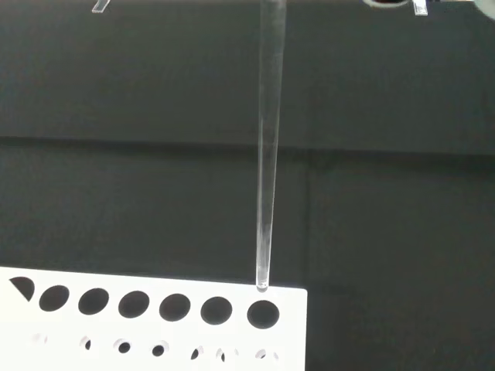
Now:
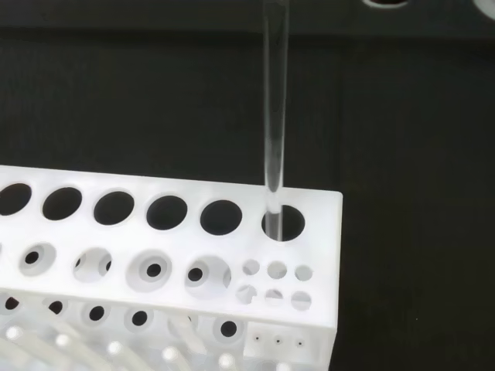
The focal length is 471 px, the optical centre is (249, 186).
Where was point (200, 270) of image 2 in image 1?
[197, 351]
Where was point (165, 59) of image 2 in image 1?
[165, 167]
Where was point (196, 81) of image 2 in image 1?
[190, 186]
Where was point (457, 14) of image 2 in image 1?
[400, 130]
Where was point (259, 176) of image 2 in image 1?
[244, 268]
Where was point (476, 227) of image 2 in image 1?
[416, 310]
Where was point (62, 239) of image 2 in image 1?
[94, 331]
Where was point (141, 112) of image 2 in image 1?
[146, 213]
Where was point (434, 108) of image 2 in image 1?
[382, 209]
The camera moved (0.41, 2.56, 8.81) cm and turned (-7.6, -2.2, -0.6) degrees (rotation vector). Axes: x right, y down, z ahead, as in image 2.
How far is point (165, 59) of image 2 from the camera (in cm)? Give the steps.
Match in image 1: (165, 167)
Lens distortion: small
Corrected for the turn = (165, 167) rotated by (7.6, 2.2, 0.6) degrees = (183, 103)
Parallax in y = 103 - 59 = 44 px
Pixels from centre = 103 - 186 = -83 px
Depth = (focal length × move down - pixels from centre × move ahead) / parallax = (471 × 2.56 - (-83) × 8.81) / 44 = (1205.76 - (-731.23)) / 44 = 1936.99 / 44 = 44.0 cm
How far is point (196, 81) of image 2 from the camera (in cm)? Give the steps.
Match in image 1: (190, 186)
Lens distortion: small
Corrected for the turn = (190, 186) rotated by (7.6, 2.2, 0.6) degrees = (208, 123)
Parallax in y = 123 - 81 = 42 px
Pixels from centre = 123 - 186 = -63 px
Depth = (focal length × move down - pixels from centre × move ahead) / parallax = (471 × 2.56 - (-63) × 8.81) / 42 = (1205.76 - (-555.03)) / 42 = 1760.79 / 42 = 41.9 cm
